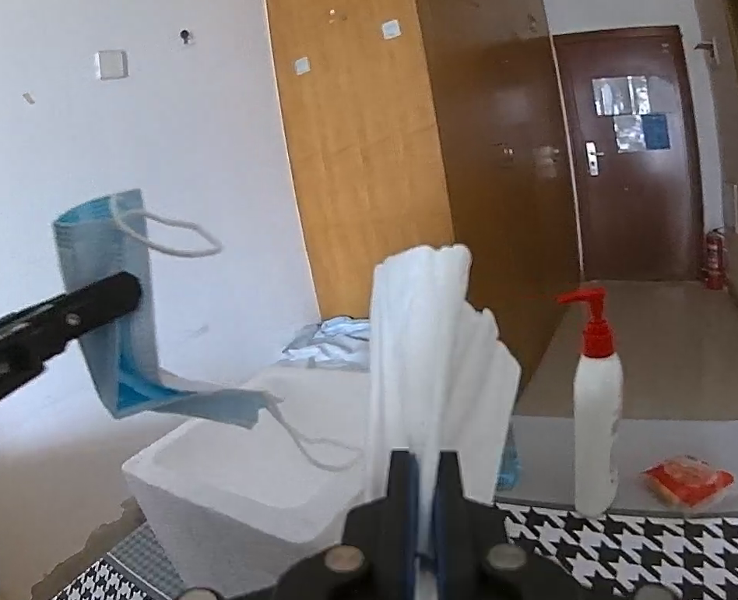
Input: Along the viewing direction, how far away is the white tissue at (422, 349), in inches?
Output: 5.5 inches.
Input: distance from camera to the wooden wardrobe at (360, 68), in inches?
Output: 56.3 inches.
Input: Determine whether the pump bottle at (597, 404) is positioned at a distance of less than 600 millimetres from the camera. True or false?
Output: True.
